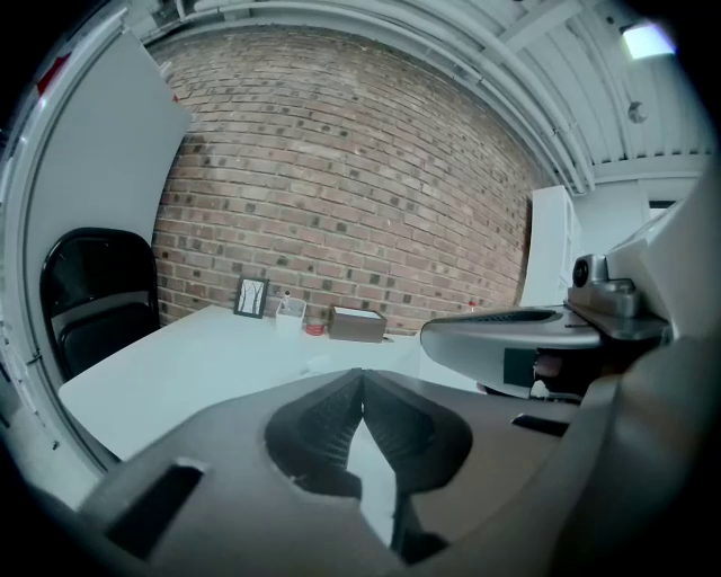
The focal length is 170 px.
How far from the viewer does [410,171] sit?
26.77 inches

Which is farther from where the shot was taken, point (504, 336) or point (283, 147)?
point (283, 147)

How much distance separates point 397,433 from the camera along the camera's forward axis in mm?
66

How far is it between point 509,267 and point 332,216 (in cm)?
119.5

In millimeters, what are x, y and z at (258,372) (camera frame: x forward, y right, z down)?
(315, -223, 189)

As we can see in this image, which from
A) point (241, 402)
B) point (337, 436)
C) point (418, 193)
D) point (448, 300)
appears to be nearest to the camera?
point (241, 402)

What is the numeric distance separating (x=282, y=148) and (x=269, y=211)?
0.896 ft

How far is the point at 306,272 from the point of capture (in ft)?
2.11

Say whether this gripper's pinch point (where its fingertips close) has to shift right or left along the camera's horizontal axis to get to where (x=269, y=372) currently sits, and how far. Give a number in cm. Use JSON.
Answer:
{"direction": "left", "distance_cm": 21.0}

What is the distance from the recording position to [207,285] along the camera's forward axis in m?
0.55

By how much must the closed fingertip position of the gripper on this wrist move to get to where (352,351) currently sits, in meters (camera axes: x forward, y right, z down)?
(0.414, -0.036, 0.155)

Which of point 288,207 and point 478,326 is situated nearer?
point 478,326

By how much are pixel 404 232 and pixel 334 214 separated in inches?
12.35

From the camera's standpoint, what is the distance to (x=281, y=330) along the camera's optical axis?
1.717 ft

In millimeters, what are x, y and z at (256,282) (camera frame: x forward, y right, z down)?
(583, -394, -14)

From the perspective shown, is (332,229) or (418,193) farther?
(418,193)

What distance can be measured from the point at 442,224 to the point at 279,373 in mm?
872

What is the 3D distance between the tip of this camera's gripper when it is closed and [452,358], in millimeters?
52

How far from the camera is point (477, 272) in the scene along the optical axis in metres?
0.87

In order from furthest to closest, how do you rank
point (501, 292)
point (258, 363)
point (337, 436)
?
point (501, 292), point (258, 363), point (337, 436)

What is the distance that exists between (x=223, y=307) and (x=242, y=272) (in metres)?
0.17

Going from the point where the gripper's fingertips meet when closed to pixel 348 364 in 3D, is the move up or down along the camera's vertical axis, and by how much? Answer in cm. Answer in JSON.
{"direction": "down", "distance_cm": 16.3}

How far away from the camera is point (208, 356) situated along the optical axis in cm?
29.6

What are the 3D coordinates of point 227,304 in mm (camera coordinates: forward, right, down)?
(575, -534, 75)

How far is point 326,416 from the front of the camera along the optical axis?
62mm

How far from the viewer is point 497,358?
0.06m

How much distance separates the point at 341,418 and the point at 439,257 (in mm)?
838
